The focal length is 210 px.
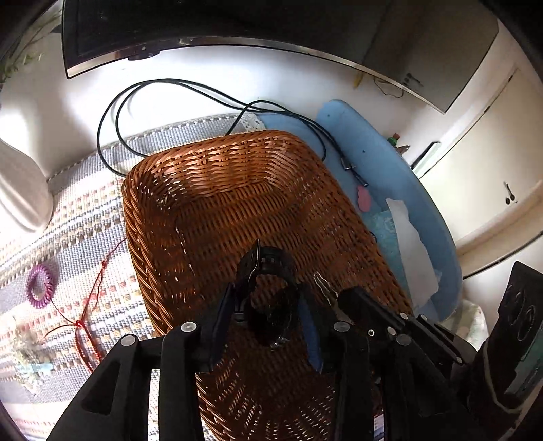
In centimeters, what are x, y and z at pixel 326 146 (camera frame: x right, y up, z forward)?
(10.6, 15.1, 33.9)

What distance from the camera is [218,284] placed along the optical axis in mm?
180

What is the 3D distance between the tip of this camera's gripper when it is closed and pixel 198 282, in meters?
0.077

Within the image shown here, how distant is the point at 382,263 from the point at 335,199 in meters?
0.077

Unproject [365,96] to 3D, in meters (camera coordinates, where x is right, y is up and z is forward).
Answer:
(0.250, 0.343, 0.406)

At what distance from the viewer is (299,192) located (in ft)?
0.752

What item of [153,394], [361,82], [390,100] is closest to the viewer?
[153,394]

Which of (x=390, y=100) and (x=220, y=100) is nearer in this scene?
(x=220, y=100)

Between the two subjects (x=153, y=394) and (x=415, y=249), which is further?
(x=415, y=249)

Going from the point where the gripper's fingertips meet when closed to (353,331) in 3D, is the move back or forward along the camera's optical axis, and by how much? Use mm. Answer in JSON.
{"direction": "back", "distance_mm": 56}

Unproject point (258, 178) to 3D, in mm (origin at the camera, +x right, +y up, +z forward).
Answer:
(-10, 62, 239)

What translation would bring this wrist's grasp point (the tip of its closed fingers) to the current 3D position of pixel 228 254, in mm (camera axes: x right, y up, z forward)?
(-36, 13, 64)

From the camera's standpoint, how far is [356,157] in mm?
317

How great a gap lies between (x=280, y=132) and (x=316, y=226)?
11.1 centimetres

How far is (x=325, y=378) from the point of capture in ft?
0.525

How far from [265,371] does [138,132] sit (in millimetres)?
336

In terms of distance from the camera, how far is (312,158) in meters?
0.210

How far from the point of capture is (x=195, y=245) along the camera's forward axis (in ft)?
0.627

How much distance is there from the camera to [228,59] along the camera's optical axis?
213mm

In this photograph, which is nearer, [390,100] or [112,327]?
[112,327]

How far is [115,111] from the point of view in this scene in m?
0.186

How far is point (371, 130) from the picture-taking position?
0.900 feet

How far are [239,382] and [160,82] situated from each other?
0.343m

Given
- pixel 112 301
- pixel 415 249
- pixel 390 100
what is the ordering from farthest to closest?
pixel 390 100
pixel 415 249
pixel 112 301

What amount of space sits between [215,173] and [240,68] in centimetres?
18.2

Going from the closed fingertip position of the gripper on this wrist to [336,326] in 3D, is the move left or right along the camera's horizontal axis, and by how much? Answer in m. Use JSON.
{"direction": "right", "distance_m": 0.029}

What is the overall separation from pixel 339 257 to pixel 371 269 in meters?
0.036
